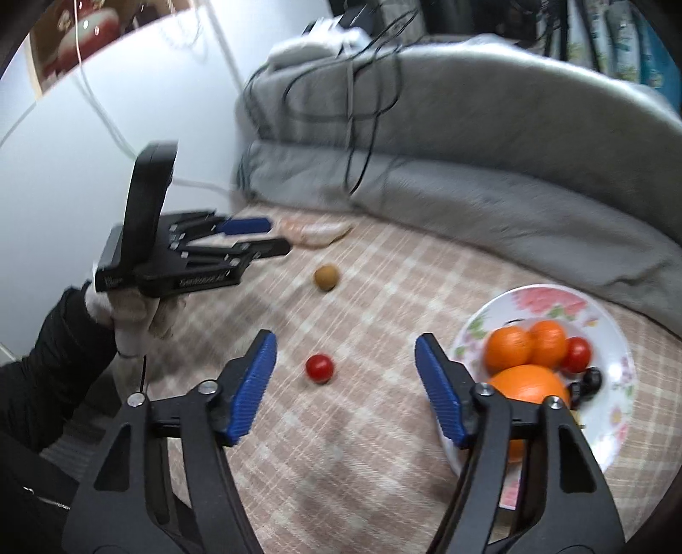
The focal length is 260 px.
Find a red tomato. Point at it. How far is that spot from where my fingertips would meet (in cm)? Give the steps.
Where the fingertips would meet: at (345, 341), depth ≈ 12.9 cm
Red tomato: at (318, 366), depth ≈ 20.4 cm
Ahead = object depth - fingertip depth = 20.4 - 12.9 = 7.5 cm
Right of the fingertips ≈ -2.1 cm
Down from the fingertips ≈ 4.3 cm
Distance = √(ahead² + right² + down²) = √(7.5² + (-2.1)² + 4.3²) = 8.9 cm
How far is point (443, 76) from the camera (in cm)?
19.2
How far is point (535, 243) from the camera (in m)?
0.210
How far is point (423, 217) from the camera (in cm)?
28.3
